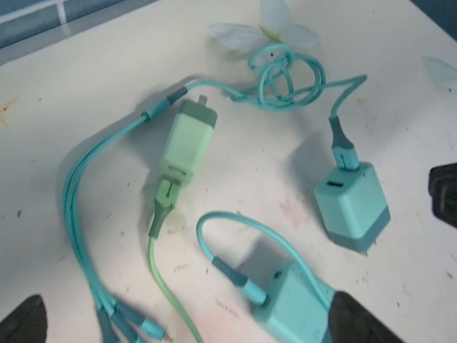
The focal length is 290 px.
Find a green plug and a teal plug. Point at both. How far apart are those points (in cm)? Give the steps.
Green plug: at (192, 131), depth ~ 19.1 cm
Teal plug: at (350, 194), depth ~ 19.3 cm
Difference in the image plane ~ 11.0 cm
Depth difference = 19.3 - 19.1 = 0.2 cm
Total distance = sqrt(difference in the image plane**2 + depth difference**2) = sqrt(11.0**2 + 0.2**2) = 11.0 cm
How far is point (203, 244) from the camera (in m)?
0.195
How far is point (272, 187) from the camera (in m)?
0.231
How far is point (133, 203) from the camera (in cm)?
20.7
